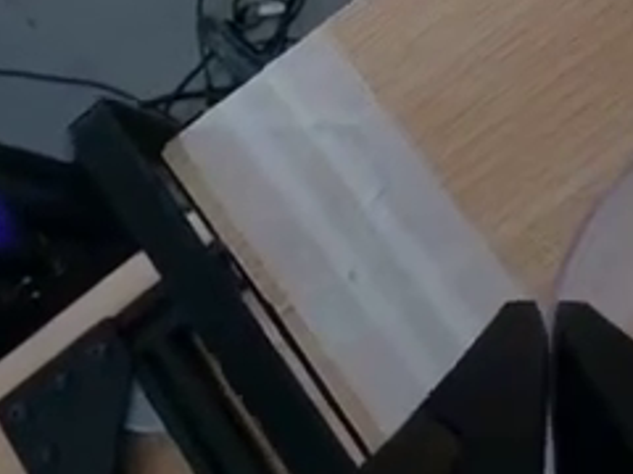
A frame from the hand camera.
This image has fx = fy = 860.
Of the two, point [309, 159] and point [220, 11], the farther is point [220, 11].
The actual distance between point [193, 143] and point [309, 159] is close to 1.2 inches.
Comparing how far point [112, 309] and point [193, 143] are from the camera, the farther is point [112, 309].
In the real scene, point [626, 296] and point [112, 309] are separated by 9.6 inches, point to point.
Along the camera's viewing axis, point [526, 38] is 7.2 inches out.
Taking depth into account, point [378, 441] and point [526, 38] are 3.7 inches apart.
From where the picture was taken, point [378, 441] is about 7.3 inches away.
Measured from the camera, point [626, 296] is 6.5 inches away.
